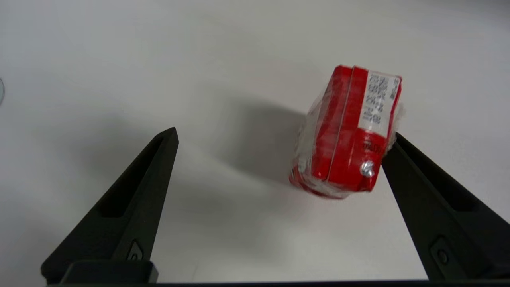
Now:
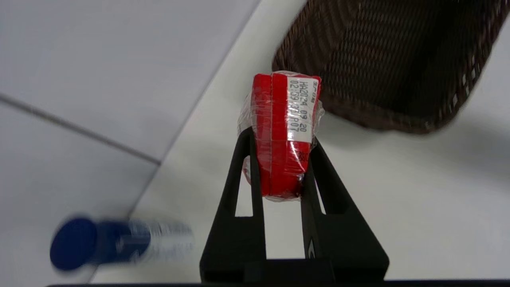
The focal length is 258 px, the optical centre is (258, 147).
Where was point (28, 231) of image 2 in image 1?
out of view
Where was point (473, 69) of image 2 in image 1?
out of view
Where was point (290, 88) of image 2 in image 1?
moved
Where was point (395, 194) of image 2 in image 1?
[337, 15]
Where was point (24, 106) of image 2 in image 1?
out of view
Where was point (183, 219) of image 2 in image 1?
out of view
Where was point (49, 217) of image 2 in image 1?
out of view
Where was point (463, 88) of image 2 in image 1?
out of view
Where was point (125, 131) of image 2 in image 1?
out of view
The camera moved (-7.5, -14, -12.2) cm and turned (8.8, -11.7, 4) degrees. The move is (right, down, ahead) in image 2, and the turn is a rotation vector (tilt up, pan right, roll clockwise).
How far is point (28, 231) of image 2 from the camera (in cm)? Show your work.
In image 1: out of view, so can't triangulate
Estimated depth ≈ 32.7 cm
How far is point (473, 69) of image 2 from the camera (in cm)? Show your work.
In image 1: out of view, so can't triangulate
Estimated depth ≈ 24.7 cm
